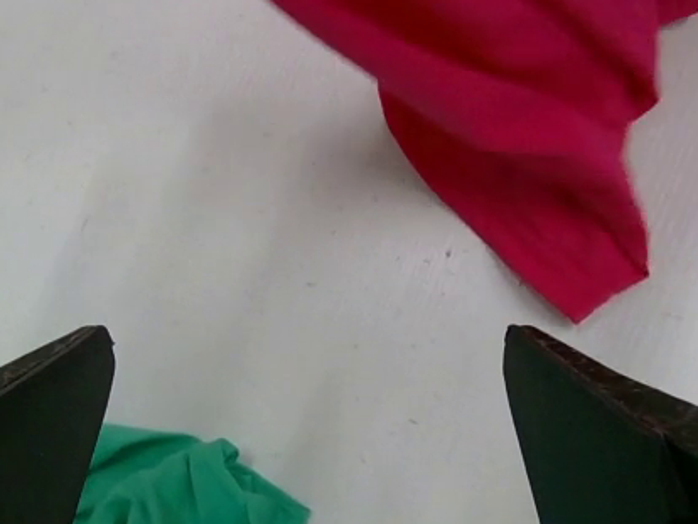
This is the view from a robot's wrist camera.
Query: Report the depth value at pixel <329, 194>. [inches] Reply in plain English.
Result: The camera sees pixel <329, 194> at a depth of 14in.
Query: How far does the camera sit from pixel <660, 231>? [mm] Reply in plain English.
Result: Relative to the camera, pixel <660, 231> sits at a depth of 314mm.
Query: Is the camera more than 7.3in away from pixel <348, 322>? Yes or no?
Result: yes
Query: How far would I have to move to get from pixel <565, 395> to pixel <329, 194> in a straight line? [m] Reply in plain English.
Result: The vector from pixel <565, 395> to pixel <329, 194> has a length of 0.26m.
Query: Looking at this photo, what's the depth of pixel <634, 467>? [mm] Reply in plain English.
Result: Pixel <634, 467> sits 87mm from the camera.
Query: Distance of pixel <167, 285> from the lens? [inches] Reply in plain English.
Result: Pixel <167, 285> lies at roughly 15in from the camera.
